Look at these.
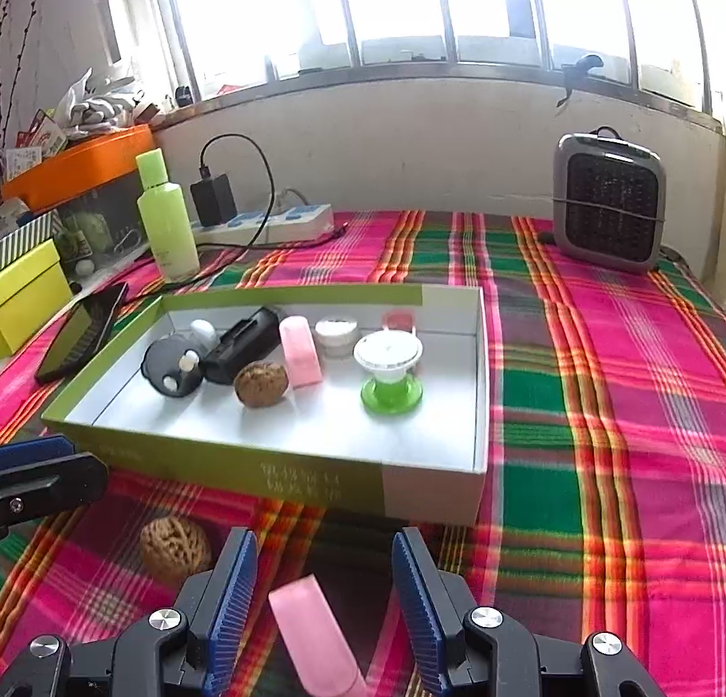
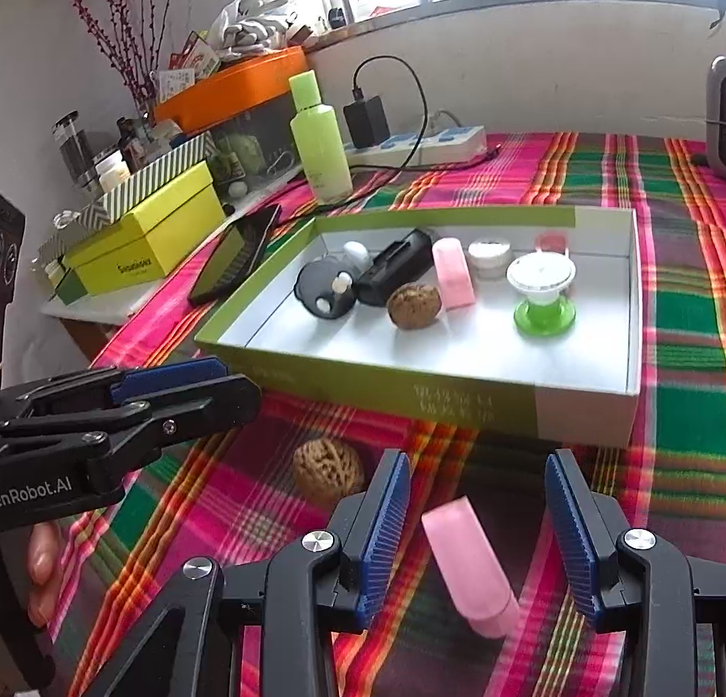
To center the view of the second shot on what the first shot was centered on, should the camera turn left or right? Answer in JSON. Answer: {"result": "right"}
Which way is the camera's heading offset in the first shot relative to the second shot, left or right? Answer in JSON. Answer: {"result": "right"}
